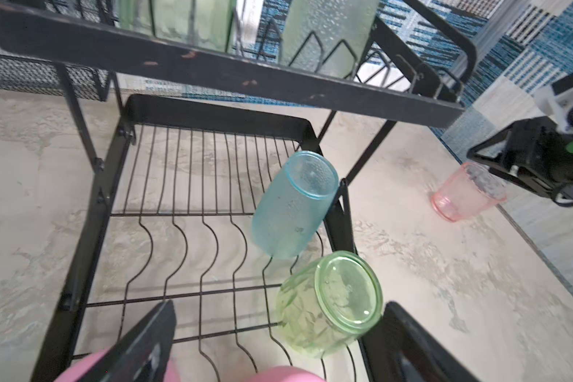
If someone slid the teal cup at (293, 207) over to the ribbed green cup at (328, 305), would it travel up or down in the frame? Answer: Down
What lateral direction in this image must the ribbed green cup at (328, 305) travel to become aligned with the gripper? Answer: Left
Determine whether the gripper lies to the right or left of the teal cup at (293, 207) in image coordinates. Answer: Left
